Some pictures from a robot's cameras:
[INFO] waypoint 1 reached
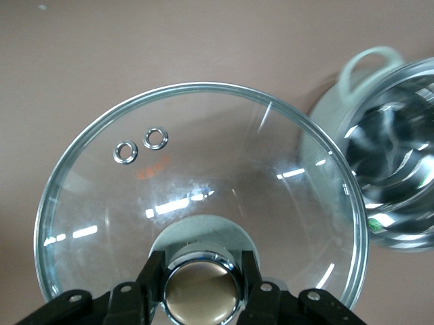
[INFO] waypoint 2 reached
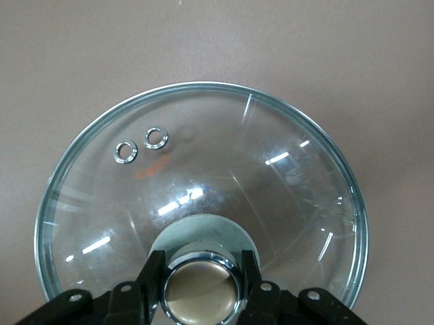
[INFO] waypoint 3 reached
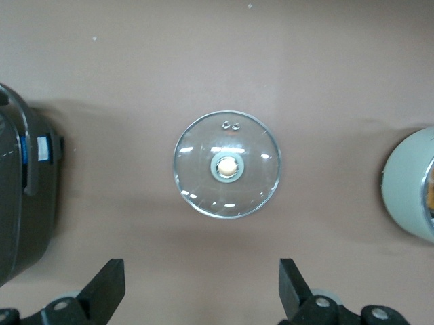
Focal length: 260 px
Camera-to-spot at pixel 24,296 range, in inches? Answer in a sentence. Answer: It's 24.2 inches away.
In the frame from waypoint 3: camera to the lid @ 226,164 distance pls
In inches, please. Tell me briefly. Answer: Around 20.7 inches.
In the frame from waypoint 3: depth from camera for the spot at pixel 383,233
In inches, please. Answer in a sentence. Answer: The spot at pixel 383,233 sits about 23.6 inches away.
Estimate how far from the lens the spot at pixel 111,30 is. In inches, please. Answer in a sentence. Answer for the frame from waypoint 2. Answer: The camera is 7.7 inches from the spot at pixel 111,30.
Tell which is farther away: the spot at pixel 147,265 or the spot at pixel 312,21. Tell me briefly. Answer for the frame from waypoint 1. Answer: Looks like the spot at pixel 312,21.
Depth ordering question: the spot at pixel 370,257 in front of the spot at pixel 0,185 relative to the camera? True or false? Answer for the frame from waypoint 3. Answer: false
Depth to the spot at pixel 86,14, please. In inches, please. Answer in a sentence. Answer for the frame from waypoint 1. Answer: Its depth is about 15.2 inches.
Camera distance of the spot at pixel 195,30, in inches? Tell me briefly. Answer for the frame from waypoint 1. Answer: Estimated at 15.5 inches.
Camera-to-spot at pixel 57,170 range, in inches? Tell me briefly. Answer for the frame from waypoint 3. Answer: About 23.1 inches from the camera.
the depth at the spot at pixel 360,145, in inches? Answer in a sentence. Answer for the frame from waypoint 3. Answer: The depth is 22.9 inches.
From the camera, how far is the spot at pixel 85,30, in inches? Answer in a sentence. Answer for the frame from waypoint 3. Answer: The camera is 21.9 inches from the spot at pixel 85,30.
